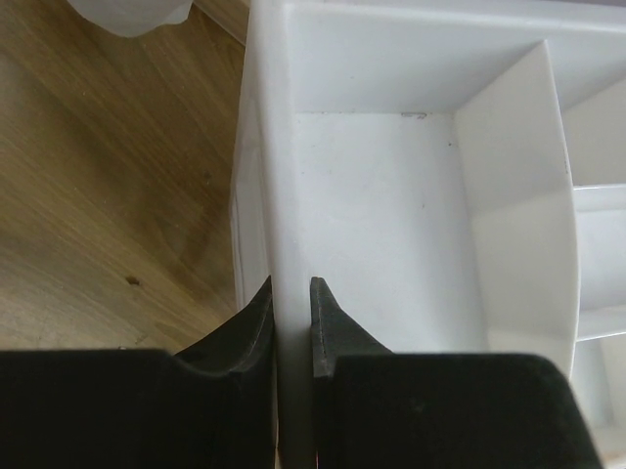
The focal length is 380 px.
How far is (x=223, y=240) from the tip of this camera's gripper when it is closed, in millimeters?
236

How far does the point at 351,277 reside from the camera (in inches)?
8.03

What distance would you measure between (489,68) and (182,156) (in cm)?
23.7

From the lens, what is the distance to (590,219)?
0.243 metres

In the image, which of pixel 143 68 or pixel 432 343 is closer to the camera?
pixel 432 343

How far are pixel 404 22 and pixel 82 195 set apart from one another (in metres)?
0.242

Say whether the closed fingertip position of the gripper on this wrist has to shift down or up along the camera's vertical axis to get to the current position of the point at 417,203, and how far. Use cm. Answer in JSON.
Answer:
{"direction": "up", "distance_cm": 3.9}

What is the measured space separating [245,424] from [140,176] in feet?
0.906

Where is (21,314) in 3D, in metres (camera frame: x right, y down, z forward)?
(-0.205, 0.052, 0.264)

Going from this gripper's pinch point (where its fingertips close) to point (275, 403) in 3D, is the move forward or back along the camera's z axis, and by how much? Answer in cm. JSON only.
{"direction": "back", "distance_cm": 4.3}

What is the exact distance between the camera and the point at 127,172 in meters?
0.290

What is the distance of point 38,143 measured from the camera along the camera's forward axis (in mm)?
246

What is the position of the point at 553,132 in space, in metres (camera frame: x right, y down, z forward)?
(0.108, -0.049, 0.172)

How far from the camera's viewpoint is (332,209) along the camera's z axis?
206 millimetres

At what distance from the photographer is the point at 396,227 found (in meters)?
0.215

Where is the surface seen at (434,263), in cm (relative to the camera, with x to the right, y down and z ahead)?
(6.8, 1.4, 21.8)

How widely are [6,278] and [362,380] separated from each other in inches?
12.01

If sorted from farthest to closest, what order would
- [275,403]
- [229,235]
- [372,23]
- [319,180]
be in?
[229,235] → [319,180] → [372,23] → [275,403]

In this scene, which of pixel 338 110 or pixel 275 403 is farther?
pixel 338 110

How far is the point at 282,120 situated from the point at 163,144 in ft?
0.722

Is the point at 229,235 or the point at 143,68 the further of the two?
the point at 229,235

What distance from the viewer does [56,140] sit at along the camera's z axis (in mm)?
253

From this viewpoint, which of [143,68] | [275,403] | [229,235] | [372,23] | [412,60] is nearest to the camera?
[275,403]

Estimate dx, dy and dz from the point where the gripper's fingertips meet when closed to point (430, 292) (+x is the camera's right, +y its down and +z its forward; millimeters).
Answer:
(71, 11, 66)

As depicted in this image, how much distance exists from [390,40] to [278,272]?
11.4cm

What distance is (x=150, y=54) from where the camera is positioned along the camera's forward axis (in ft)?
0.920

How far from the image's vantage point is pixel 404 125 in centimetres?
22.3
